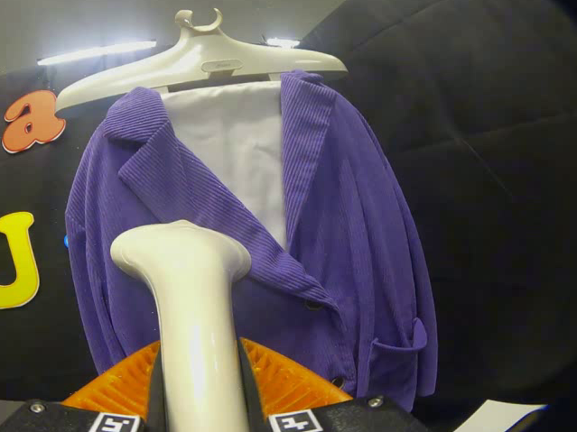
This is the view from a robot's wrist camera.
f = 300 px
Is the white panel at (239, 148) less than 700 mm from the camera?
yes
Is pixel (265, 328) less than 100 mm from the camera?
no
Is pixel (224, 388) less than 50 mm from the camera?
no
